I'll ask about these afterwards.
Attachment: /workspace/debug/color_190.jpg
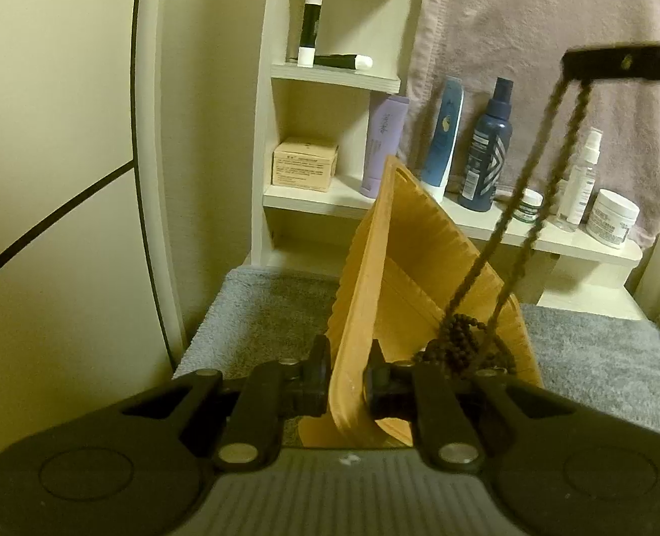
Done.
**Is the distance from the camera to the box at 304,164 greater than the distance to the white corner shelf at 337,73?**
Yep

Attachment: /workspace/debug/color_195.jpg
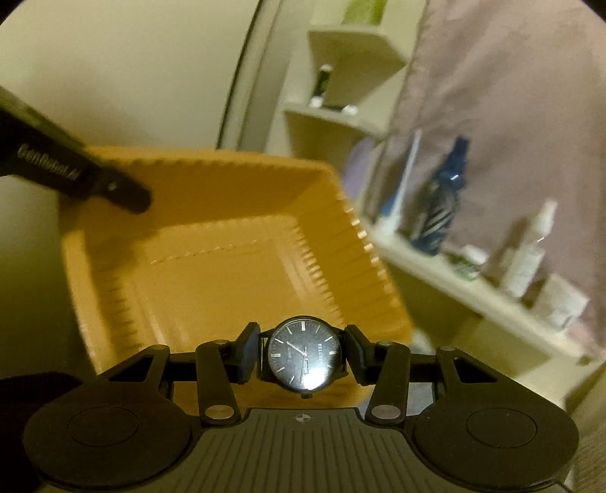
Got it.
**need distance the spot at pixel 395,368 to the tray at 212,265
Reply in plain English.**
The spot at pixel 395,368 and the tray at 212,265 sit about 18.8 cm from each other.

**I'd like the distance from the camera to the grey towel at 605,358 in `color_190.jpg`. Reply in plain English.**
The depth of the grey towel at 605,358 in `color_190.jpg` is 34.6 cm.

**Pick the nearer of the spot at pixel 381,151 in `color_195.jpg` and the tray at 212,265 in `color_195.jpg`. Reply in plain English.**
Between the spot at pixel 381,151 in `color_195.jpg` and the tray at 212,265 in `color_195.jpg`, the one that comes first in depth is the tray at 212,265 in `color_195.jpg`.

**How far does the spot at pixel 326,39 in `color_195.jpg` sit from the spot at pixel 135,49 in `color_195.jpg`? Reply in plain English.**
Taking depth into account, the spot at pixel 135,49 in `color_195.jpg` and the spot at pixel 326,39 in `color_195.jpg` are 29.2 cm apart.

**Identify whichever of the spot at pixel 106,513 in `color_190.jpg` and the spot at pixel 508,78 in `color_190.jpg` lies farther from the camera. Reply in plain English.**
Comparing the spot at pixel 106,513 in `color_190.jpg` with the spot at pixel 508,78 in `color_190.jpg`, the object at greater depth is the spot at pixel 508,78 in `color_190.jpg`.

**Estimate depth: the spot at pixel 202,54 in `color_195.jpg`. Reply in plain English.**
The distance from the camera to the spot at pixel 202,54 in `color_195.jpg` is 37.0 cm.

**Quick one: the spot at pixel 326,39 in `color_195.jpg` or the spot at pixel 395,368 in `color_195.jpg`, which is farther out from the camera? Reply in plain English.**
Of the spot at pixel 395,368 in `color_195.jpg` and the spot at pixel 326,39 in `color_195.jpg`, the camera is farther from the spot at pixel 326,39 in `color_195.jpg`.

